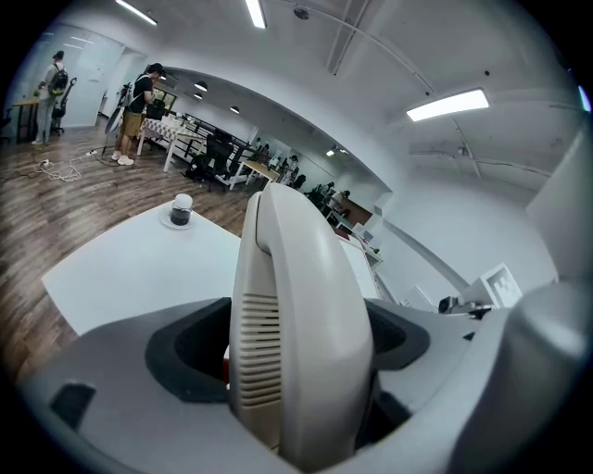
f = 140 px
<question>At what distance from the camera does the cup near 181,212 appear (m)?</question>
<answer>0.42 metres</answer>
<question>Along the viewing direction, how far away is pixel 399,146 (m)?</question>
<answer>2.52 metres</answer>
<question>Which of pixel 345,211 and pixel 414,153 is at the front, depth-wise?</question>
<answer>pixel 414,153</answer>
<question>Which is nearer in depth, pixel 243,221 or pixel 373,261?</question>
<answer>pixel 243,221</answer>
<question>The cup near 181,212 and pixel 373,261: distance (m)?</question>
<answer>3.31 metres</answer>
